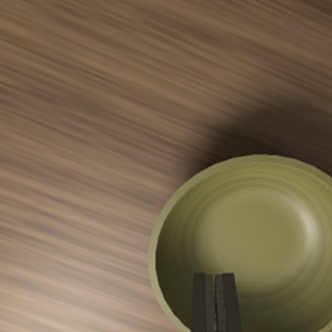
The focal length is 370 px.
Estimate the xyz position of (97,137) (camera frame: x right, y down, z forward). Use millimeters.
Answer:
(-31, -13, 174)

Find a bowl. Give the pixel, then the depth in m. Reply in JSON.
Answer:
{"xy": [267, 248], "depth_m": 0.175}

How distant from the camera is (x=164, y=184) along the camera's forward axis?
0.176 metres

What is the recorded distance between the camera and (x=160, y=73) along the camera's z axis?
0.539ft

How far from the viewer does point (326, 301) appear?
16.4 cm

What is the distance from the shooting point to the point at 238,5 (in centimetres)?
15.5

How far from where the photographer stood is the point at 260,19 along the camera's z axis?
155 millimetres

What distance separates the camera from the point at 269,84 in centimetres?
16.1

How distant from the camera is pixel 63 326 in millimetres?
199

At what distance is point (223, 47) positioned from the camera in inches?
6.28
